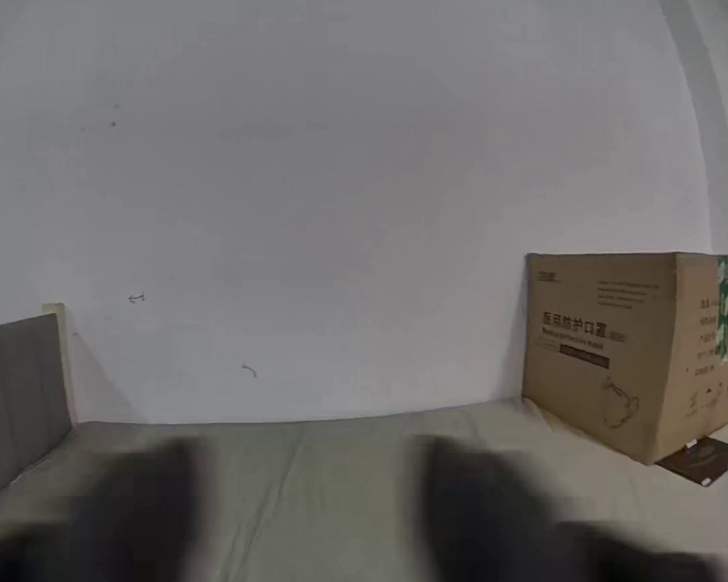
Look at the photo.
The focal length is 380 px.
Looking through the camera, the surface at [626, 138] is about 1.358 meters away.
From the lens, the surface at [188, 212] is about 1.011 meters away.
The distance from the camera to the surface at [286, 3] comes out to 1.022 meters.
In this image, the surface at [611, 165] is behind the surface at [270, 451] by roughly 0.445 meters.
